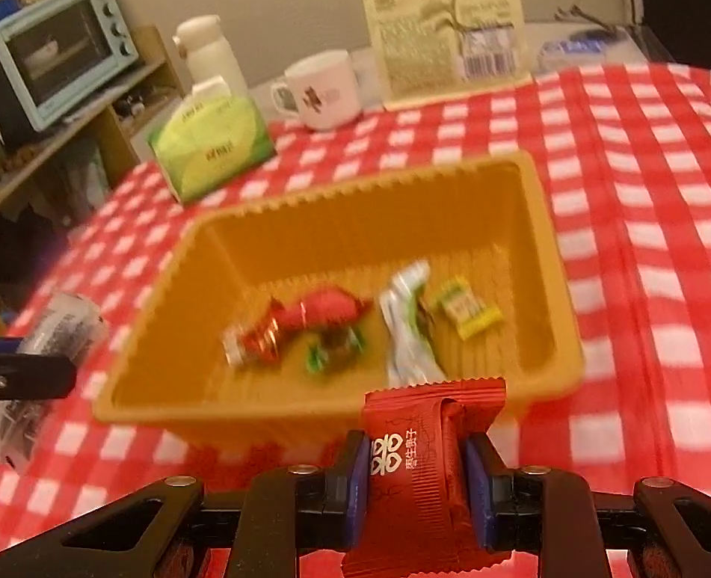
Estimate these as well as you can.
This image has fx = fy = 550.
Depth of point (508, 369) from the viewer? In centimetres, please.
32.2cm
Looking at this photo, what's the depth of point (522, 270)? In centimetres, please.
35.0cm
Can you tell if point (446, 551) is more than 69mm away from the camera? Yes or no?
Yes
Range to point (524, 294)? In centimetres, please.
34.2cm
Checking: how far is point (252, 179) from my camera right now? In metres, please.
0.649m
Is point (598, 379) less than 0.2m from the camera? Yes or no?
No
